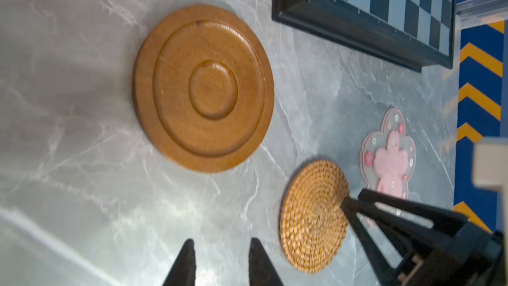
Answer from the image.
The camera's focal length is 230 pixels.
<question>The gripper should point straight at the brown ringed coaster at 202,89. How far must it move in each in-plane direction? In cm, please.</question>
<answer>Adjust 1.5 cm left and 3.6 cm up.</answer>
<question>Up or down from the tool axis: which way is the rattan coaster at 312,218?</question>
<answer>You'd move down.</answer>
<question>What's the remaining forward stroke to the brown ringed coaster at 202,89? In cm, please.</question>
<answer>Roughly 8.9 cm ahead of the tips.</answer>
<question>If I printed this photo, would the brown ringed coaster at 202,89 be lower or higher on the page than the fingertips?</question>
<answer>In the photo, the brown ringed coaster at 202,89 appears higher than the fingertips.</answer>
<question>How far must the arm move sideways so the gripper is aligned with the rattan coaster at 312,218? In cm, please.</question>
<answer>8.9 cm right or so.</answer>
